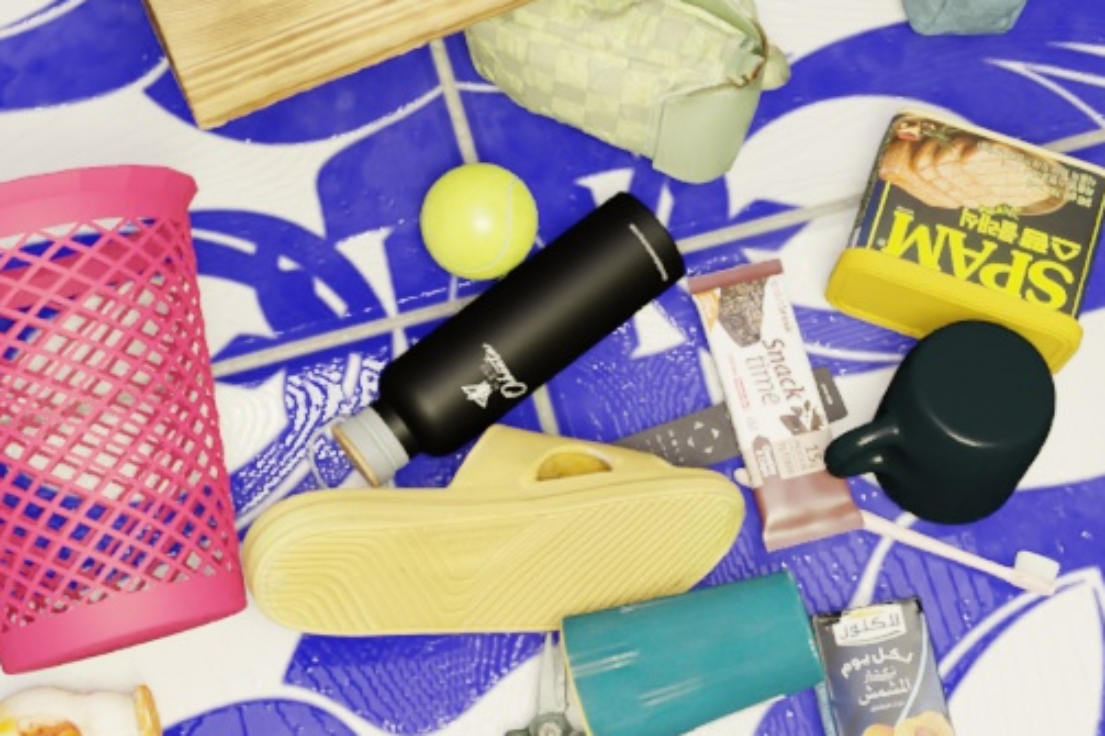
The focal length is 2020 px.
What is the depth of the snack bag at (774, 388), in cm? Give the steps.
Edges: (733, 267), (815, 541)
Physical size across the view ~ 15.6 cm
Apparent size = sqrt((815 - 733)**2 + (541 - 267)**2) = 286 px
Distance = focal length * physical size / apparent size = 2020 * 15.6 / 286 = 110.2 cm
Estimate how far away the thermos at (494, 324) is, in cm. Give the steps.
Edges: (352, 464), (661, 224)
Physical size across the view ~ 21.5 cm
Apparent size = sqrt((661 - 352)**2 + (464 - 224)**2) = 391 px
Distance = focal length * physical size / apparent size = 2020 * 21.5 / 391 = 111.1 cm
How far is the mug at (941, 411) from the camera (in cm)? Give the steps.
Edges: (1029, 341), (893, 501)
Physical size across the view ~ 11.1 cm
Apparent size = sqrt((1029 - 893)**2 + (501 - 341)**2) = 210 px
Distance = focal length * physical size / apparent size = 2020 * 11.1 / 210 = 106.8 cm
